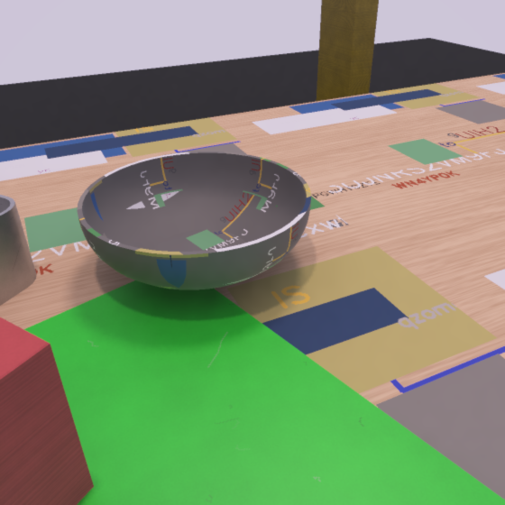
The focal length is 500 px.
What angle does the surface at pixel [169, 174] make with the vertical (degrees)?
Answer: 15
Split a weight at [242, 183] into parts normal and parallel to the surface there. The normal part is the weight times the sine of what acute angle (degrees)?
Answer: 29
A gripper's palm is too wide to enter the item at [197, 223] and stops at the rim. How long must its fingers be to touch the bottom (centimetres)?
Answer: 4.6
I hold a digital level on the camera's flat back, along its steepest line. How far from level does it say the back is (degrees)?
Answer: 58
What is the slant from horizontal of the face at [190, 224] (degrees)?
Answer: 27
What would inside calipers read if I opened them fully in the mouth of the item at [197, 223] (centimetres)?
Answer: 14.0
